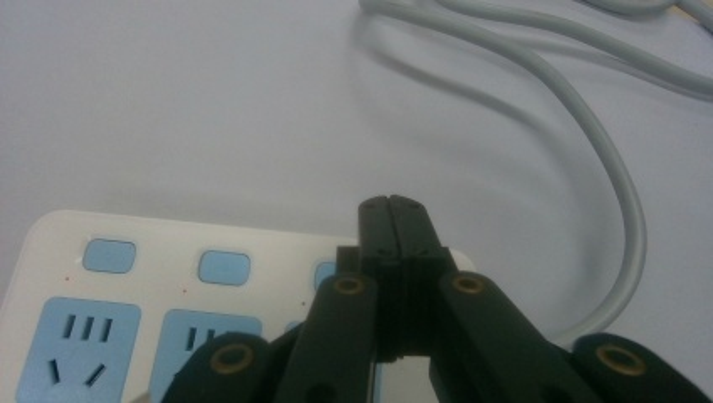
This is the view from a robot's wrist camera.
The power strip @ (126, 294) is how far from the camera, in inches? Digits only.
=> 5.0
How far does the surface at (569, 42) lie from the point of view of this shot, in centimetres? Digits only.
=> 19.7
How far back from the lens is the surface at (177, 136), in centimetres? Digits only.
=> 17.5
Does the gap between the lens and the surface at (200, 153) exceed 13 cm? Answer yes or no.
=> Yes
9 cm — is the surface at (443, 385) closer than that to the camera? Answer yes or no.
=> Yes
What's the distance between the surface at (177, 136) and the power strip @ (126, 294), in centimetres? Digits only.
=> 8.0
